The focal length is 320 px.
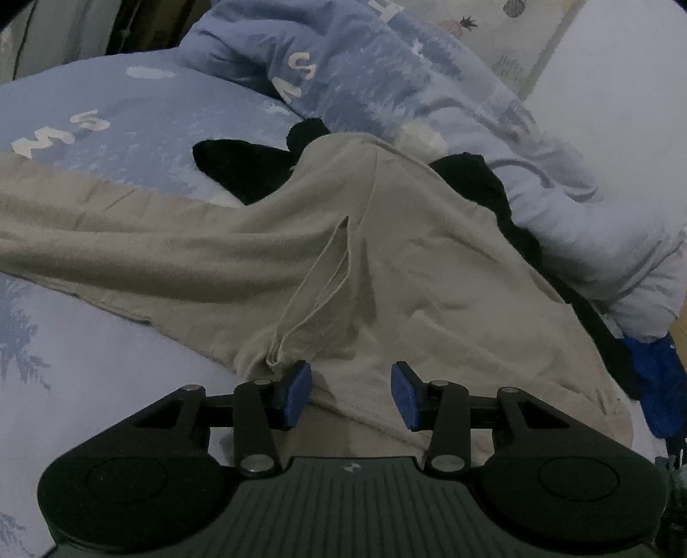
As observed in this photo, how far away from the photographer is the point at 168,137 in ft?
0.807

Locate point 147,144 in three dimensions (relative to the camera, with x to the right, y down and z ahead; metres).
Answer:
(-0.187, -0.135, 0.224)

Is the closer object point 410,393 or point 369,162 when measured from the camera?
point 410,393

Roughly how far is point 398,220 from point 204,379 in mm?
159

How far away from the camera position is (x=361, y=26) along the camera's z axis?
0.372m

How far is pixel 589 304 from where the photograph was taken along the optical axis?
0.558 metres

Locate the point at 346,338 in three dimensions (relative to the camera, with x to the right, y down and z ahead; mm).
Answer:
(-4, 25, 178)

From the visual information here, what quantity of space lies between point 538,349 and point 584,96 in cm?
102.5

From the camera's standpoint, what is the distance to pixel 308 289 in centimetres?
17.0

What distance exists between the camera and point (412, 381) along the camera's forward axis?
11.5cm

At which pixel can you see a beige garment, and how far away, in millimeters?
(386,266), 207 millimeters

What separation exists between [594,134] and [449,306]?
1.083m

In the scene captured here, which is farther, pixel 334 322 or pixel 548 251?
pixel 548 251

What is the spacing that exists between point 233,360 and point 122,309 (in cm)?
6.3

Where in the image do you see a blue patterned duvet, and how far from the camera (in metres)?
[386,69], 0.391 metres

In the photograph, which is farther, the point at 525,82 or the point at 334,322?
the point at 525,82

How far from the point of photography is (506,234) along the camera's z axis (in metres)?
0.398

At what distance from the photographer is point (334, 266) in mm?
181

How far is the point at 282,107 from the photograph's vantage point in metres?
0.438
